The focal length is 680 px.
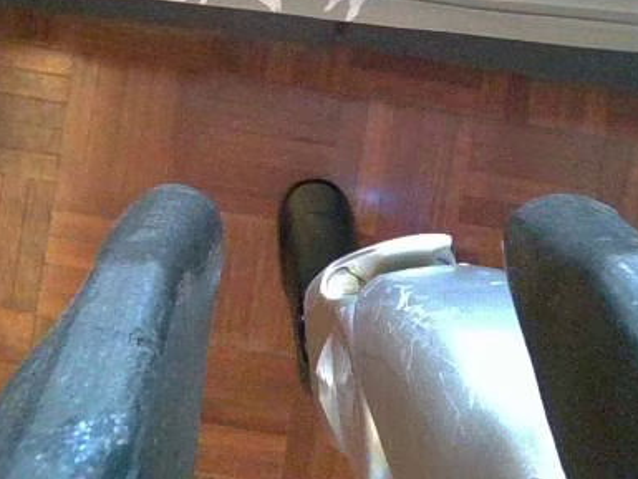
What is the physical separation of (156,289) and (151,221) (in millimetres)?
19

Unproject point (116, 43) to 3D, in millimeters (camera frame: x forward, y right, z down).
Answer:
(634, -197, -189)

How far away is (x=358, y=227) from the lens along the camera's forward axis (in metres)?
0.667

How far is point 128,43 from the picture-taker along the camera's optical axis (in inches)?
24.95

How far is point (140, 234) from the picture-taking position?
8.2cm

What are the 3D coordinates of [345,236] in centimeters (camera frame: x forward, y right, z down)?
(63.9, 2.4, -0.4)

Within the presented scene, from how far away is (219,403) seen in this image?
26.88 inches

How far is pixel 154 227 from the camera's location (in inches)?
3.33

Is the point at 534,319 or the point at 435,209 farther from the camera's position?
the point at 435,209

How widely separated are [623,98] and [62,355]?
69.5cm

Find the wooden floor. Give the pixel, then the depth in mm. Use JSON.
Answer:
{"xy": [32, 169], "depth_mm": 643}

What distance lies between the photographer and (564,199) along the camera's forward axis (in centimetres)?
9.8

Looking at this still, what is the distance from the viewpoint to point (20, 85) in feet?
2.085

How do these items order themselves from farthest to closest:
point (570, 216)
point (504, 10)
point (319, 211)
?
point (319, 211) → point (504, 10) → point (570, 216)

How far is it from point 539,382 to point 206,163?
0.577 metres

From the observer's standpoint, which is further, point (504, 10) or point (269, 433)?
point (269, 433)

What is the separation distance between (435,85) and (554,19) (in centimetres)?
29.3

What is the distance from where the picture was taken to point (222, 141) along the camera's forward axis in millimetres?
648
